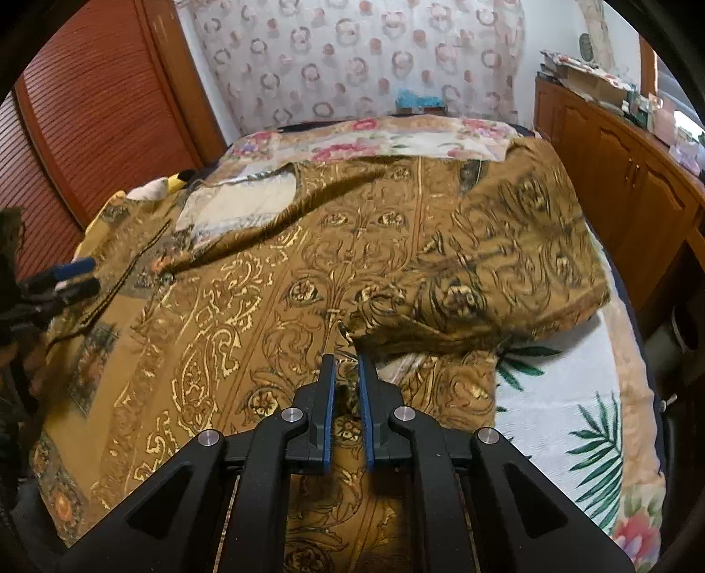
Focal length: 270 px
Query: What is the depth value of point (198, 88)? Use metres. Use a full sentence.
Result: The z-distance from the camera to point (198, 88) is 1.384 metres.
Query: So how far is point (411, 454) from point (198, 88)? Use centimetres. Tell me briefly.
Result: Straight-line distance, point (411, 454) to point (198, 88): 234.4 centimetres.
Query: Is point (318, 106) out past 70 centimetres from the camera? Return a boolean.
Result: True
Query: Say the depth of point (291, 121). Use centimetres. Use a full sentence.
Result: Point (291, 121) lies at roughly 175.0 centimetres from the camera.
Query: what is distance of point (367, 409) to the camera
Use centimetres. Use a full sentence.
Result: In this image, the depth of point (367, 409) is roughly 8.3 centimetres.
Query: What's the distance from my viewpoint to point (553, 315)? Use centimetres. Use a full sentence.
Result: The camera sees point (553, 315) at a depth of 9.6 centimetres.
